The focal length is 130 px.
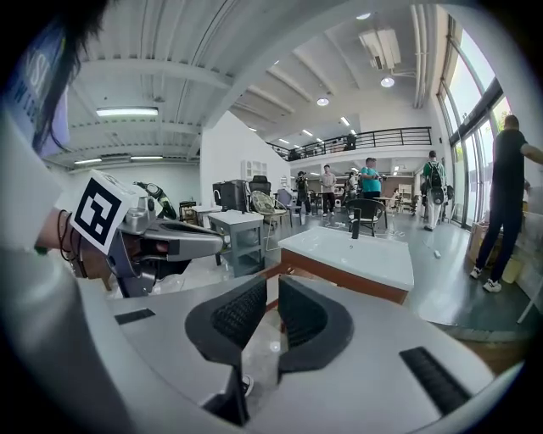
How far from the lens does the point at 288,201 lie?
118.21 inches

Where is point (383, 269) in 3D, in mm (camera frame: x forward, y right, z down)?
(360, 396, 203)

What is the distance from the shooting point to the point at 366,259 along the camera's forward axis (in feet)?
1.498

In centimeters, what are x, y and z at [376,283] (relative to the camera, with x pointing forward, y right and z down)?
(33.9, 35.2, 23.9)

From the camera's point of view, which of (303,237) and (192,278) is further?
(192,278)

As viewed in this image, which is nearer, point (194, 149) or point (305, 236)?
point (305, 236)

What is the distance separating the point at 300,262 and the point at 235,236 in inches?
31.23

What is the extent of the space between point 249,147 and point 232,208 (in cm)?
262.0

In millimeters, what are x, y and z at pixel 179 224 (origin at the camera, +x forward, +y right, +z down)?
(177, -148, 16)

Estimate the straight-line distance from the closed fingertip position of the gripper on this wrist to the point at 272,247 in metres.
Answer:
1.780

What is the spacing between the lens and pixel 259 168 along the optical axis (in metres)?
4.680

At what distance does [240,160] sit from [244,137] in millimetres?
903

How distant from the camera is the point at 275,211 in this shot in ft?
5.333

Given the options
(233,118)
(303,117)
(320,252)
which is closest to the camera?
(320,252)

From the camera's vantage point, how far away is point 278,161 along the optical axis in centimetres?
551.4

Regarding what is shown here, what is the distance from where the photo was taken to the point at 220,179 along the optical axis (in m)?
3.546

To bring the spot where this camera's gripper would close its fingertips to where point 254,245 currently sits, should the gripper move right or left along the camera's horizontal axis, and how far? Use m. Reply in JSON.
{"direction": "left", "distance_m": 0.211}

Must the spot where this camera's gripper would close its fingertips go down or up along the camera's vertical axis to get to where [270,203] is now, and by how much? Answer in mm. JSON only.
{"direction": "up", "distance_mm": 172}

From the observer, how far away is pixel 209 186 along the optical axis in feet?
9.586

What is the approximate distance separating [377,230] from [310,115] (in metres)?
6.503

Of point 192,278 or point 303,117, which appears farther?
point 303,117

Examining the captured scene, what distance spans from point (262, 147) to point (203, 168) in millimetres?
2833

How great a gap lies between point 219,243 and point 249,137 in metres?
5.089

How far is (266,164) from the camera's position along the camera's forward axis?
497.2 cm

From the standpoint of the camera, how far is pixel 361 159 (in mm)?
4790

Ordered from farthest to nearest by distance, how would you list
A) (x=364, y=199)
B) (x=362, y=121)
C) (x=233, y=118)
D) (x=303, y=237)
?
(x=362, y=121) → (x=233, y=118) → (x=364, y=199) → (x=303, y=237)

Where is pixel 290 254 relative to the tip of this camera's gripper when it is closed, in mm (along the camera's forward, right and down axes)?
(524, 94, 154)
